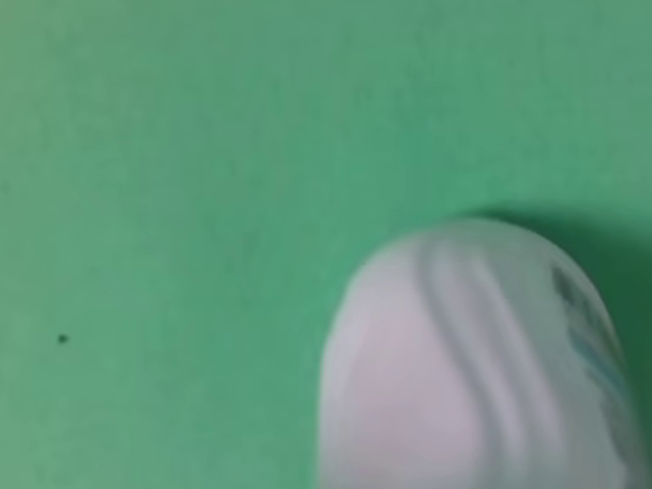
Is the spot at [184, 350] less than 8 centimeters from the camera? No.
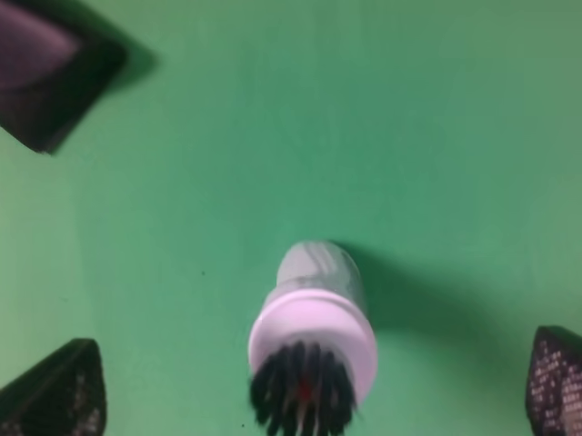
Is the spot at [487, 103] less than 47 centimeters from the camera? Yes.
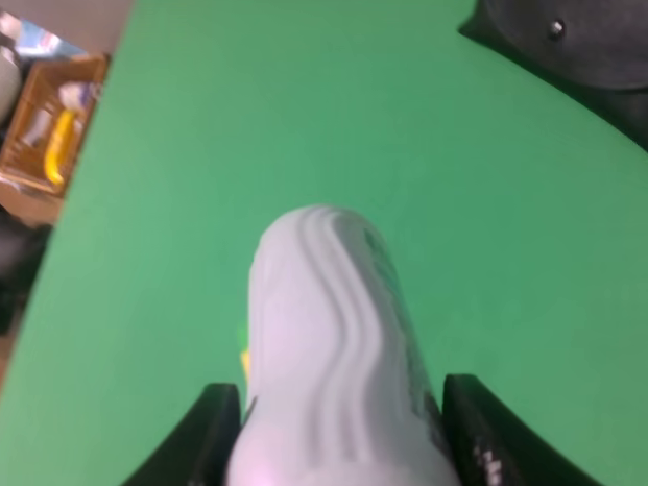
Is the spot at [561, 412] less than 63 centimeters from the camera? Yes.
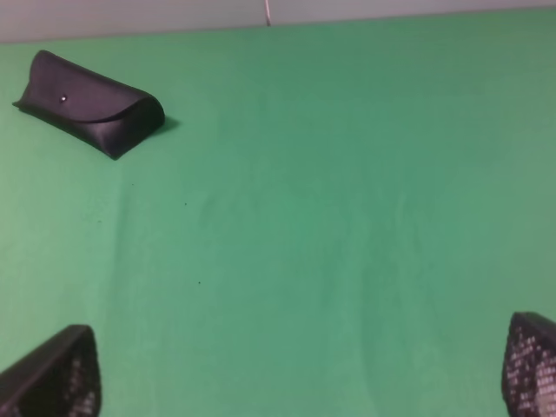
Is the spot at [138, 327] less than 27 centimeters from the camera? No.
